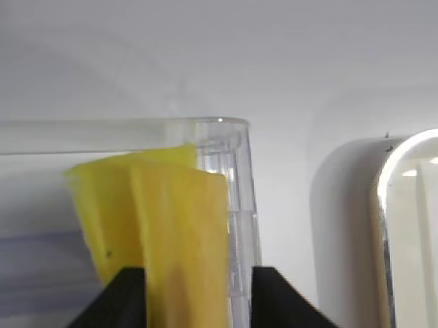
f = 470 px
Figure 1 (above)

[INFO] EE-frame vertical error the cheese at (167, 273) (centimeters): up 0.2
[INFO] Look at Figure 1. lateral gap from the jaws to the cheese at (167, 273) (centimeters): left 0.9
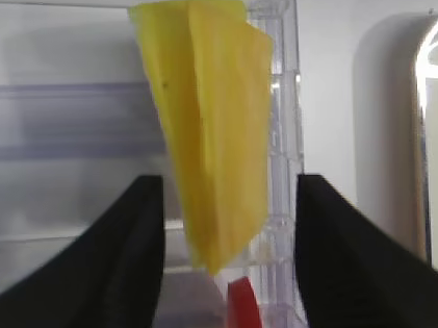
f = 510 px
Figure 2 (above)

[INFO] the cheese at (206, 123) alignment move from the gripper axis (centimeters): left 0.7 and up 0.3
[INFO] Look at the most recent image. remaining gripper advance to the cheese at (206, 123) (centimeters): 4.3
